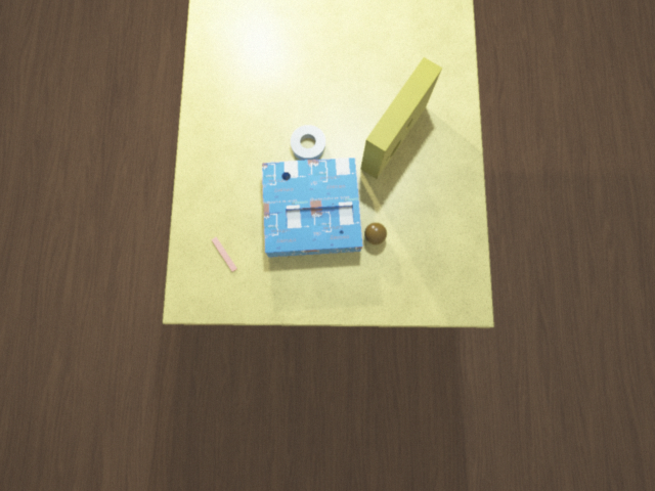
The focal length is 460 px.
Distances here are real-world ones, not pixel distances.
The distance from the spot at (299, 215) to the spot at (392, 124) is 23 cm.
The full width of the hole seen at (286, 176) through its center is 2 cm.
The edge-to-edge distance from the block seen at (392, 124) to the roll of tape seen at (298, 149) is 8 cm.
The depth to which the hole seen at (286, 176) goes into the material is 2 cm.
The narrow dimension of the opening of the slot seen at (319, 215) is 3 cm.
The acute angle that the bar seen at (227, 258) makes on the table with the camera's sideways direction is 55 deg.
